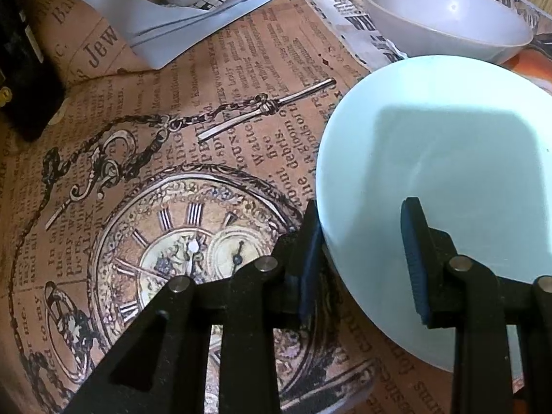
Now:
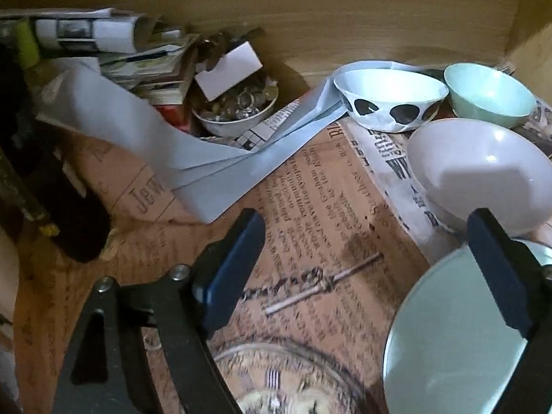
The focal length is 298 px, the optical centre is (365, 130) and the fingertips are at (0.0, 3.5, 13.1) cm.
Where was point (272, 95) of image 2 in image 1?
out of view
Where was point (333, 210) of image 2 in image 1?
[286, 51]
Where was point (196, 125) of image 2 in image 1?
out of view
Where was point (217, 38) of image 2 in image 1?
out of view
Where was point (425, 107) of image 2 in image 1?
out of view
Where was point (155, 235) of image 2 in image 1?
[103, 89]
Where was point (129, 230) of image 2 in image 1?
[79, 91]
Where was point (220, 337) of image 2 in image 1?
[146, 173]
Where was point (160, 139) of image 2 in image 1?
[121, 3]
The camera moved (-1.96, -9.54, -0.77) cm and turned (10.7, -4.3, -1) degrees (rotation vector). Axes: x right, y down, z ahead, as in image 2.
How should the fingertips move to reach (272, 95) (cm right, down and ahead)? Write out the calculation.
Match in image 1: out of view, so can't triangulate
Depth ≈ 32.4 cm
Right of the camera ≈ -10.6 cm
Down from the camera ≈ -4.0 cm
Offset = (right, down, depth) - fingertips = (-10.6, -4.0, 32.4) - (0.0, 3.5, 13.1) = (-10.6, -7.5, 19.3) cm
Between the fingers? no
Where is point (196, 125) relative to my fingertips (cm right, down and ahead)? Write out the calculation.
Match in image 1: out of view, so can't triangulate
Depth ≈ 28.6 cm
Right of the camera ≈ -18.5 cm
Down from the camera ≈ -0.6 cm
Offset = (right, down, depth) - fingertips = (-18.5, -0.6, 28.6) - (0.0, 3.5, 13.1) = (-18.5, -4.1, 15.5) cm
Between the fingers? no
